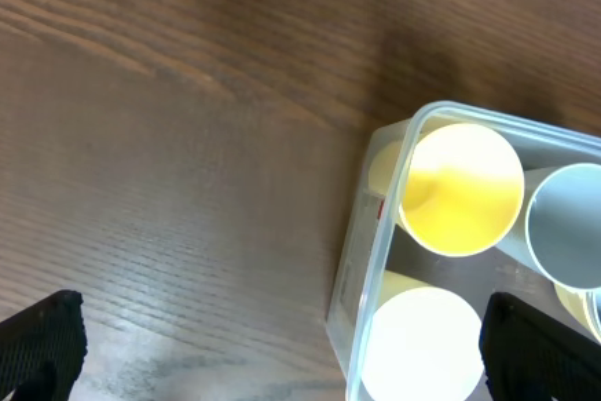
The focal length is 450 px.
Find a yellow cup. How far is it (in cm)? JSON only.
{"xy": [464, 185], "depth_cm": 30.2}
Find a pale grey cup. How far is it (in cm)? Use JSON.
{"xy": [574, 239], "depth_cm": 29.7}
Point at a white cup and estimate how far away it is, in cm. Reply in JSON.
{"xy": [421, 369], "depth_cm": 25.2}
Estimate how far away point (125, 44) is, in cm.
31.2
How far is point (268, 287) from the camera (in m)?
0.33
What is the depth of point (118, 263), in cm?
31.6
